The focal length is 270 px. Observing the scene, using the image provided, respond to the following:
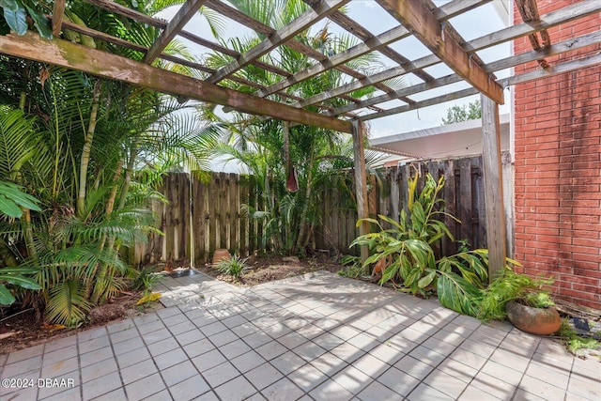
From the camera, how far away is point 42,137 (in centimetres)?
236

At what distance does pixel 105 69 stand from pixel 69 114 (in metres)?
0.65

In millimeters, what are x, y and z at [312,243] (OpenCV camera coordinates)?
(223, 822, 5184)

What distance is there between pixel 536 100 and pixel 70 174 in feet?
15.8

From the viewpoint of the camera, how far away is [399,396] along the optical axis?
159cm

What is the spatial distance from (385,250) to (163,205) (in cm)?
332

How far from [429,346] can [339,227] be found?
2.95m

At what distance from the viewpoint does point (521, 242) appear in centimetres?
310

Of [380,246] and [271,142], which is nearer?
[380,246]

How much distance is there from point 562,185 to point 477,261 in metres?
1.12

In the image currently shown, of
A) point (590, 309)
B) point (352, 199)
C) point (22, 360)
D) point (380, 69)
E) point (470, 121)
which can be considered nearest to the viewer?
point (22, 360)

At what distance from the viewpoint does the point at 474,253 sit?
10.4 feet

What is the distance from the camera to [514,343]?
2.17m

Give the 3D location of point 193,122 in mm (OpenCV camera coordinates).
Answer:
(-1210, -885, 3092)

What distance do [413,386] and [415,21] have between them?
7.50ft

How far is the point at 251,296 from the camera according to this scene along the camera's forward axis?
3172 millimetres

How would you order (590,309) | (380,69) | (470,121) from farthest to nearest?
1. (470,121)
2. (380,69)
3. (590,309)

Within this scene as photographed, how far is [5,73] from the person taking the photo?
88.7 inches

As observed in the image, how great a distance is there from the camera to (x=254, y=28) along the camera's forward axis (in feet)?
6.72

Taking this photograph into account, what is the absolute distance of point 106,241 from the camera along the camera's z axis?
278 cm

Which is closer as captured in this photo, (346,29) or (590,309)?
(346,29)

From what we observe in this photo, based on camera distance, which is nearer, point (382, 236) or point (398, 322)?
point (398, 322)

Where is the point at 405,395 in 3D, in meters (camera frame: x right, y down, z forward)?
(0.61, 1.15, 1.60)
